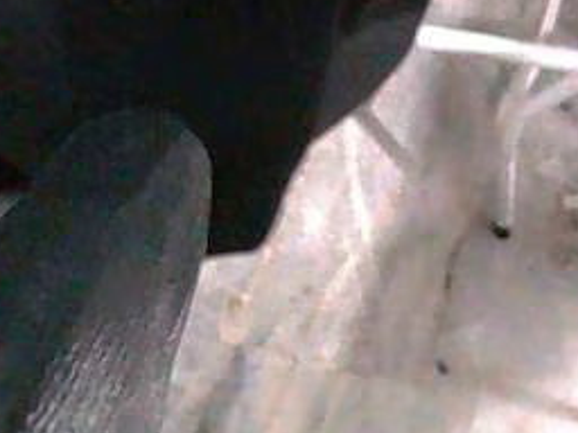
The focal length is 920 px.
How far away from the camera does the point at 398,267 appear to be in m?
1.087

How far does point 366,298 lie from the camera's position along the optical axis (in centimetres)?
105.6

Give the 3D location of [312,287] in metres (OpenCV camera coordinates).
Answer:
(0.028, 0.075, 1.005)

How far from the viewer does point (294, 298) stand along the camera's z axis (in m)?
0.991

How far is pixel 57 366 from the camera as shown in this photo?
0.066 meters

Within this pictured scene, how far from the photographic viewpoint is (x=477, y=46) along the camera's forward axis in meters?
0.869

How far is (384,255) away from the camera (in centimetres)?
107.2

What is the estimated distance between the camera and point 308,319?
1.003 m

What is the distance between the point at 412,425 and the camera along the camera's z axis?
3.646ft

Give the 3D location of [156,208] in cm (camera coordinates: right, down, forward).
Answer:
(-1.1, -0.1, 8.2)

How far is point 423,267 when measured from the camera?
3.656 ft
